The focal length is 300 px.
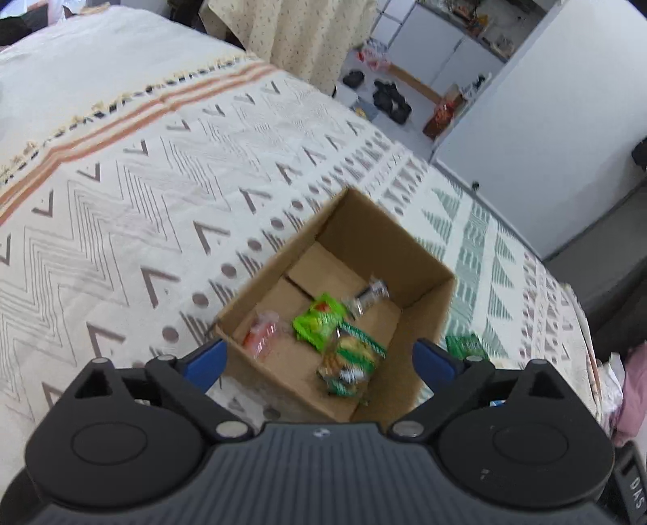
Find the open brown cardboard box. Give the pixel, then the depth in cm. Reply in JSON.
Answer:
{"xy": [366, 258], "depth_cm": 33.5}

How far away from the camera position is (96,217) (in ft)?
0.870

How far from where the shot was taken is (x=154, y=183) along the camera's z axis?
31.9 cm

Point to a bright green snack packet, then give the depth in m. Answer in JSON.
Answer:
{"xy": [318, 325], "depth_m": 0.278}

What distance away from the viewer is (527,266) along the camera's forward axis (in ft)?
1.824

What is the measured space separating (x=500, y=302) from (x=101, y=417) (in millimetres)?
550

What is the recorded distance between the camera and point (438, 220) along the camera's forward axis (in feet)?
1.665

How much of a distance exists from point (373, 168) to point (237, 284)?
13.57 inches

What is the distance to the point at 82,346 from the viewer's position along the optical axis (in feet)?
0.671

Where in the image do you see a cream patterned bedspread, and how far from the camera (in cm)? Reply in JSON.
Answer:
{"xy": [134, 194], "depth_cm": 30.0}

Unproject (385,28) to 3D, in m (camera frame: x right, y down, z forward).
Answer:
(0.629, -2.351, 2.189)

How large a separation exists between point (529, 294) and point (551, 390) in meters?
0.563

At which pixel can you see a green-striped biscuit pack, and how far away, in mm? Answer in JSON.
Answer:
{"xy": [352, 359], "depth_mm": 270}

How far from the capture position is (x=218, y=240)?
314mm

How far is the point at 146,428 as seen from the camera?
0.173 ft

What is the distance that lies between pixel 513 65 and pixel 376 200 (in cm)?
122.7

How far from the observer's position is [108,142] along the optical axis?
32.2 cm

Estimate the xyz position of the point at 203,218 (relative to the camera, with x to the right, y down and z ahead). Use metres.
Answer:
(-0.133, -0.057, 0.320)

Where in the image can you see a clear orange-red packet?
(261, 337)

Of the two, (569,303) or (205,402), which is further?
(569,303)

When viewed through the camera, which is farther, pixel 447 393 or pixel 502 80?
pixel 502 80

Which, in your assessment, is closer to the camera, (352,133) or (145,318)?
(145,318)
